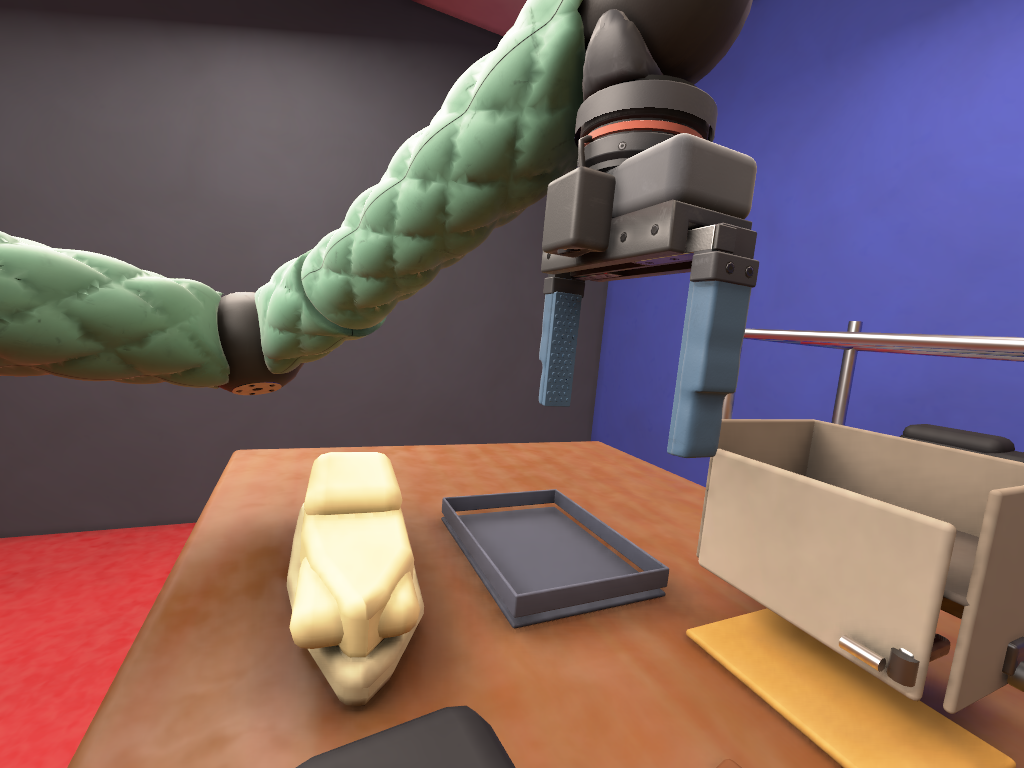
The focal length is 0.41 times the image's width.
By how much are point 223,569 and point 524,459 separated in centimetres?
49.3

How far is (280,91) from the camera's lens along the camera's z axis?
6.642ft

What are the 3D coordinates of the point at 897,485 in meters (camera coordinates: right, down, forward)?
(0.308, 0.081, 0.359)

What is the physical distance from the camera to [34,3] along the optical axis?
1.673 m

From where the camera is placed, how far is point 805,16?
1780 millimetres

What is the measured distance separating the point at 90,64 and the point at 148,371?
226.2 centimetres

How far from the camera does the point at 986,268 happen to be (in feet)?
4.202

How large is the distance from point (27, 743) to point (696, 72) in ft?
5.675

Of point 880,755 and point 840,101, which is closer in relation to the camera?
point 880,755

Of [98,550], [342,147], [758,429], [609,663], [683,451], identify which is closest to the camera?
[683,451]

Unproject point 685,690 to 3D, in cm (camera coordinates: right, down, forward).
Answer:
(11.2, 19.8, 29.1)

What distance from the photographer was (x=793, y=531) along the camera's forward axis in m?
0.301

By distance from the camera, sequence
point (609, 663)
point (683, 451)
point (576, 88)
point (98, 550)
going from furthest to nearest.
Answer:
point (98, 550) → point (609, 663) → point (576, 88) → point (683, 451)

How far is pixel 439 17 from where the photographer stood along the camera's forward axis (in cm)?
225.5

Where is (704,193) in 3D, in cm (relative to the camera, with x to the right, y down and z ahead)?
(7.9, -7.8, 18.5)

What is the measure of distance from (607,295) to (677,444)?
110.97 inches

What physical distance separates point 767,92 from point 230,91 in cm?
231.1

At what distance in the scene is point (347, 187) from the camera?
7.186 feet

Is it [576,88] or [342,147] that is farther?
[342,147]

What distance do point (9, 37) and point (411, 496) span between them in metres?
2.484

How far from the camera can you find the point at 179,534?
200.1cm

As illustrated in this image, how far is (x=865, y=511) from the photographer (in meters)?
0.263

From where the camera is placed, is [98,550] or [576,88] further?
[98,550]
